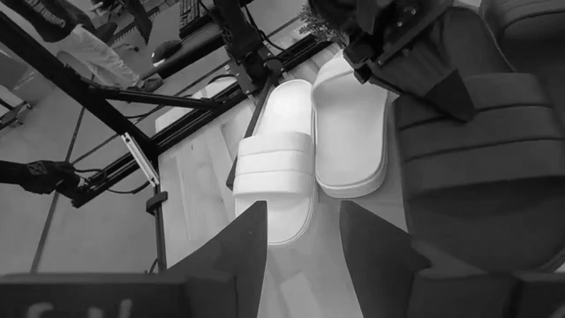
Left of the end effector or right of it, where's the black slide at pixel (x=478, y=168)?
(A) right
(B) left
(A)
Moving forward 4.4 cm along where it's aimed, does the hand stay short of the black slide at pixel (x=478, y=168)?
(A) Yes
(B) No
(A)
